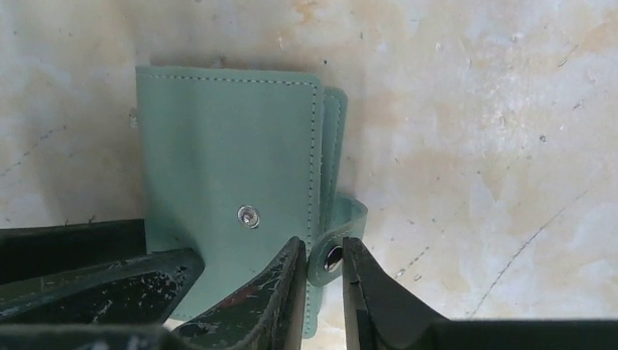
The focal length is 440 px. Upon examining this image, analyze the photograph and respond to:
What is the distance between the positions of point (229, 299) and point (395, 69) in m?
0.111

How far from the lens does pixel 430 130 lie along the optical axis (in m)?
0.172

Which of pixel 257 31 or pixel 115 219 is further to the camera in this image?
pixel 115 219

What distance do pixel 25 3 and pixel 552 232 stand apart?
9.15 inches

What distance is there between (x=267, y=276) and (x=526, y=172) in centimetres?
12.1

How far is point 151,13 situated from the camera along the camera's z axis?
0.172m

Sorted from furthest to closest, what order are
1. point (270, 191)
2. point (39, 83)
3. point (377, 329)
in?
point (39, 83), point (270, 191), point (377, 329)

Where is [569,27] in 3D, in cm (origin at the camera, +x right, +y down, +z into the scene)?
(9.5, -5.4, 15.4)

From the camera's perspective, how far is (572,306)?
0.611ft

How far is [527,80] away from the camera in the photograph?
0.528 ft

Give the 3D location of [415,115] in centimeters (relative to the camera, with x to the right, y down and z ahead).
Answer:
(4.2, -2.3, 17.1)

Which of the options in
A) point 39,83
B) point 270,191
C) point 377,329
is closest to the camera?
point 377,329

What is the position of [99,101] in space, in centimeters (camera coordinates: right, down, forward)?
(-8.6, -3.0, 18.6)

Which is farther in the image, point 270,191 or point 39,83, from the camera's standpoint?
point 39,83

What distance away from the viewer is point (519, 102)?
164mm

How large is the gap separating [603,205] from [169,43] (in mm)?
187

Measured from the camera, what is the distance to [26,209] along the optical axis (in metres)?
0.206

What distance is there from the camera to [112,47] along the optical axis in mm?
178

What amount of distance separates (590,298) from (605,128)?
0.077 metres

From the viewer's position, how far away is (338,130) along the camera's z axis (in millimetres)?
169

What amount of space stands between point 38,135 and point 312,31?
12.6cm

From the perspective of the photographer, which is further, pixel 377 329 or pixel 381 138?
pixel 381 138

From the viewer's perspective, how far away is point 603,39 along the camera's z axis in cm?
15.3
